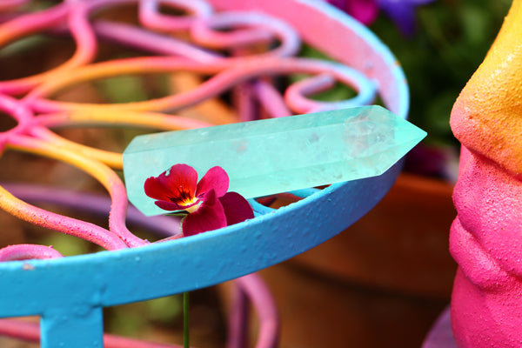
The real-world width of the translucent green gemstone at column 275, row 150 is close to 19 millimetres.
Comparing the translucent green gemstone at column 275, row 150 and the pink viola flower at column 198, row 198, the one that measures more along its longest axis is the translucent green gemstone.
The image puts the translucent green gemstone at column 275, row 150 at a depth of 293 millimetres.
From the lens, the pink viola flower at column 198, row 198 is about 288 millimetres away.
